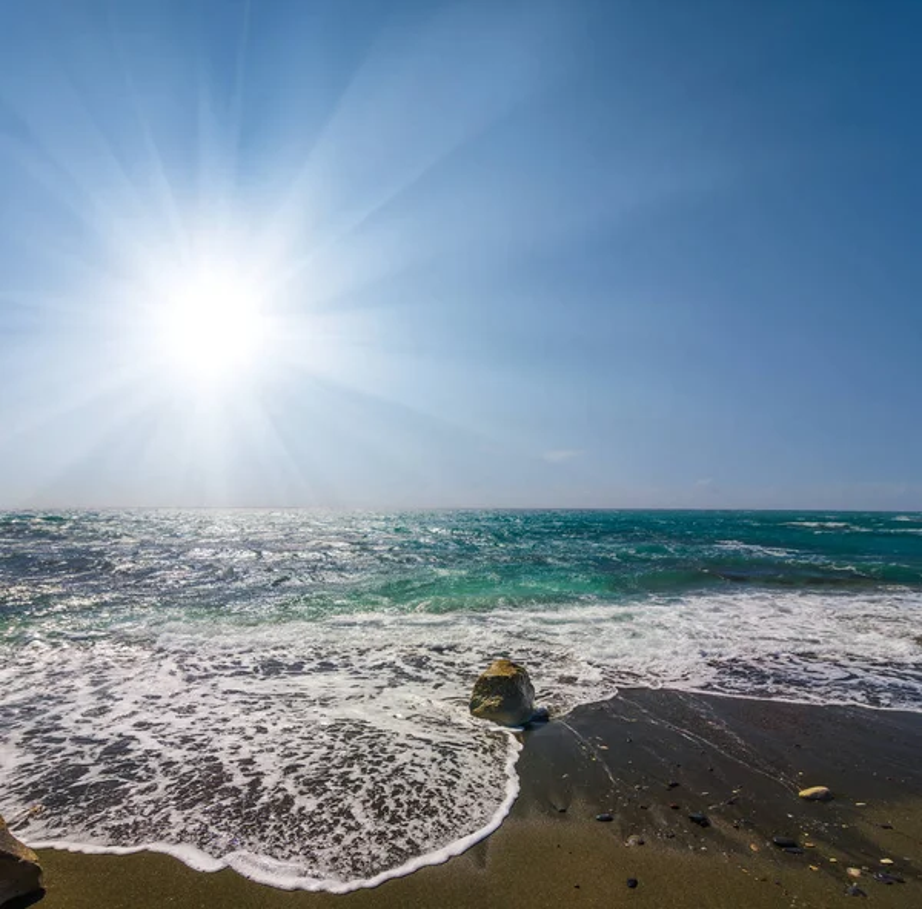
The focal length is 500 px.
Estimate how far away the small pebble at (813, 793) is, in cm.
495.9
